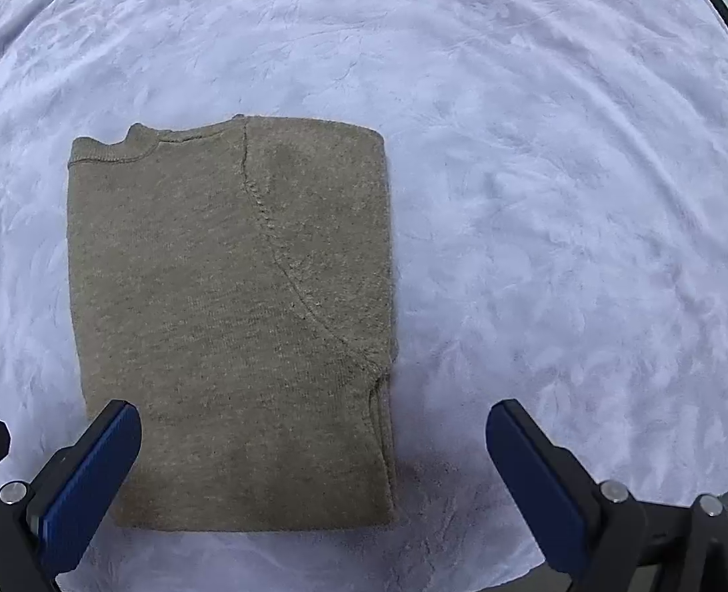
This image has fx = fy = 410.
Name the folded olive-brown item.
A knit sweater
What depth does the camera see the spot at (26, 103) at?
around 0.288 meters
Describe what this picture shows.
A folded olive-brown knit garment lies on a pale lilac, plush-looking cloth, with the dark gripper's two blue-padded fingers reaching in from the bottom of the view.
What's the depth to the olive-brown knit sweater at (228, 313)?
around 0.227 meters
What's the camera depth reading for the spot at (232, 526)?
around 0.212 meters
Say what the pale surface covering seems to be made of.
Soft, plush fabric
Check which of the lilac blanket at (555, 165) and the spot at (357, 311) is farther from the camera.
the lilac blanket at (555, 165)
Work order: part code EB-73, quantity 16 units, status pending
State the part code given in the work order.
The part code is EB-73.
